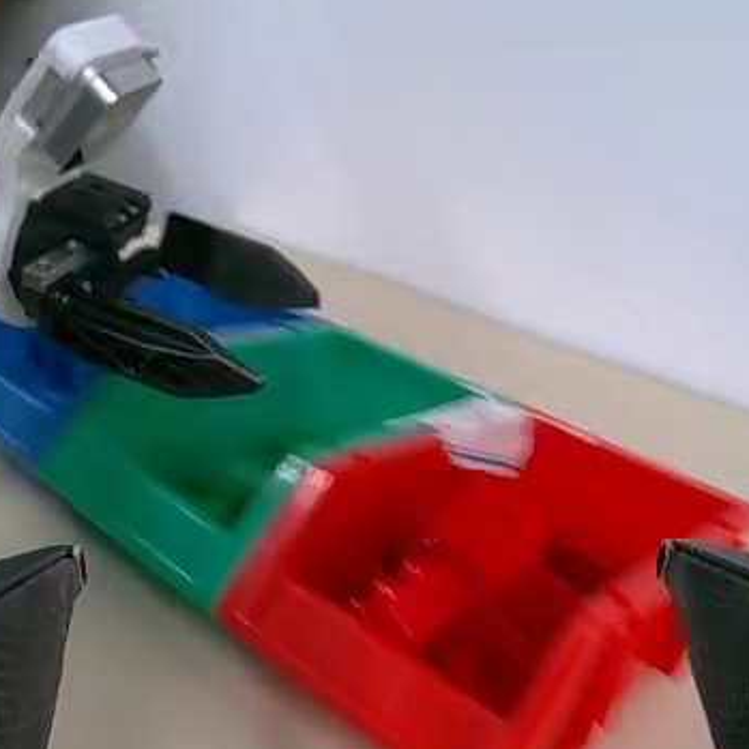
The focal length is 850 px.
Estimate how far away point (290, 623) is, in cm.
28.8
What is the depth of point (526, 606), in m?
0.292
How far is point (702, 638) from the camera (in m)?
0.094
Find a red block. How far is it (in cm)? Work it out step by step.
Position in the image: (473, 612)
Opposite edges: (341, 456), (633, 675)
Span in pixels = √((633 - 341)² + (675 - 456)²) = 365 px
Real span ≈ 12.2 cm
Distance = focal length × real span / span in pixels = 850 × 12.2 / 365 = 28.4 cm
